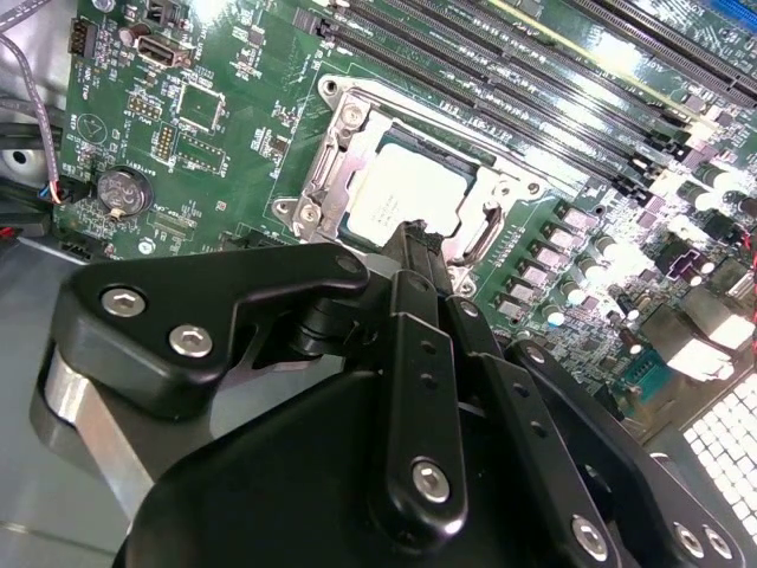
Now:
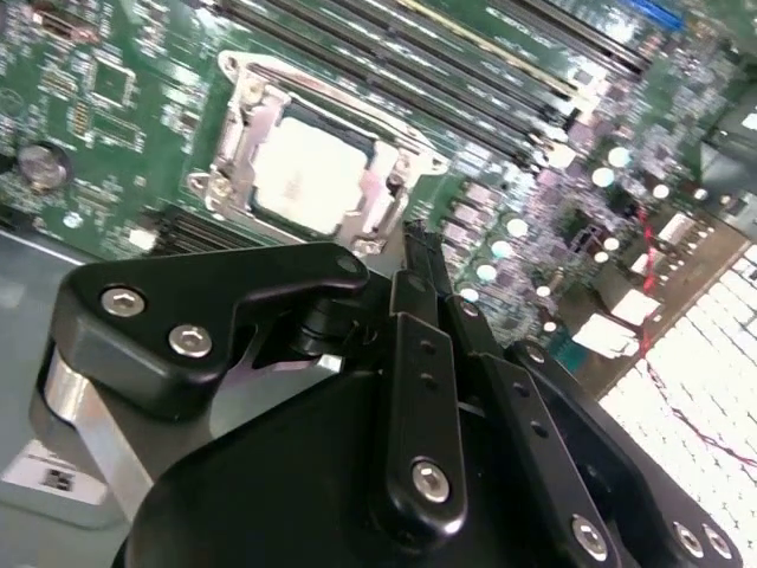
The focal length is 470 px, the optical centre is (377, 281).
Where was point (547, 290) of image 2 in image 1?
[636, 313]
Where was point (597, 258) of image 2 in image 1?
[693, 282]
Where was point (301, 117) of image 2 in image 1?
[400, 142]
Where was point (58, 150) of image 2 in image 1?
[139, 176]
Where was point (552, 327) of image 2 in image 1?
[637, 349]
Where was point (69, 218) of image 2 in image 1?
[143, 244]
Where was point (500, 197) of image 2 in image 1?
[595, 221]
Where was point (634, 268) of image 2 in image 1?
[731, 291]
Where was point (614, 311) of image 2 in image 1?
[711, 335]
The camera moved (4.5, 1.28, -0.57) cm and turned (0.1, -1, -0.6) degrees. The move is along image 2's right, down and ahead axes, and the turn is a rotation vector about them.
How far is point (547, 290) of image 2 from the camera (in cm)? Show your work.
Same point in image 1: (636, 313)
Lens distortion: small
Without the rotation = (636, 313) rotated by (-0.1, 1, 0.6) degrees = (646, 317)
Disparity in x = 646 - 547 = 99 px
Pixels from centre = 646 - 377 = 269 px
Depth = (focal length * move right - pixels from centre * move ahead) / disparity = (470 * 4.5 - 269 * (-0.57)) / 99 = (2115 - (-153.33)) / 99 = 2268.33 / 99 = 22.9 cm
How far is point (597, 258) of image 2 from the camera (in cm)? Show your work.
Same point in image 1: (693, 282)
Lens distortion: small
Without the rotation = (693, 282) rotated by (-0.1, 1, 0.6) degrees = (705, 286)
Disparity in x = 705 - 597 = 108 px
Pixels from centre = 705 - 377 = 328 px
Depth = (focal length * move right - pixels from centre * move ahead) / disparity = (470 * 4.5 - 328 * (-0.57)) / 108 = (2115 - (-186.96)) / 108 = 2301.96 / 108 = 21.3 cm
